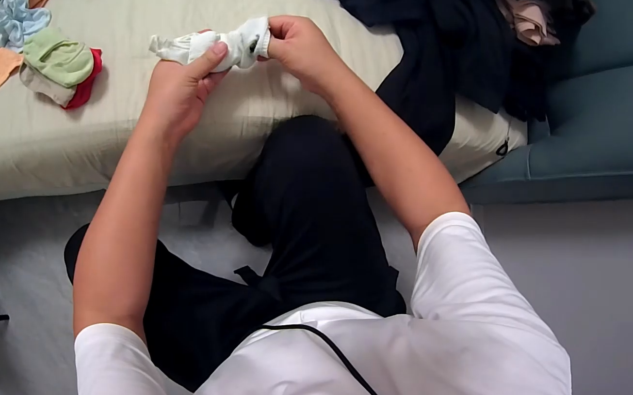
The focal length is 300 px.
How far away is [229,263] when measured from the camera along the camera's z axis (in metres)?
0.856

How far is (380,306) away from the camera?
484 millimetres

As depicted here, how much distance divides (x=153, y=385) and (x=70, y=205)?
736 mm

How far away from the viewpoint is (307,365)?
0.254 metres

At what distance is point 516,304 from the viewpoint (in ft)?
0.691

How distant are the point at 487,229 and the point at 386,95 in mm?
751

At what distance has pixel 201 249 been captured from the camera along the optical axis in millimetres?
845

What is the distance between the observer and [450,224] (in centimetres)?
33.2

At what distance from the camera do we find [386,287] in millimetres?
495

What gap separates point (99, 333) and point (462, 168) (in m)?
0.784

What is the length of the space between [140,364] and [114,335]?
0.041m

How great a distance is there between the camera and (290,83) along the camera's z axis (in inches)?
17.07

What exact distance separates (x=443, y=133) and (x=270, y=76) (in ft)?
1.090

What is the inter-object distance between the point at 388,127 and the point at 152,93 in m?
0.291

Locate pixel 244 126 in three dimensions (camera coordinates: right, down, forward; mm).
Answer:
(-109, -108, 438)

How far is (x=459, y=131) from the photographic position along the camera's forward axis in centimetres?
54.2

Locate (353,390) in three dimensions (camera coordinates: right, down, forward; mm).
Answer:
(31, 151, 198)

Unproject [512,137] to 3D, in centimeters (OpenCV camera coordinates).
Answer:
(45.8, -14.4, 57.9)
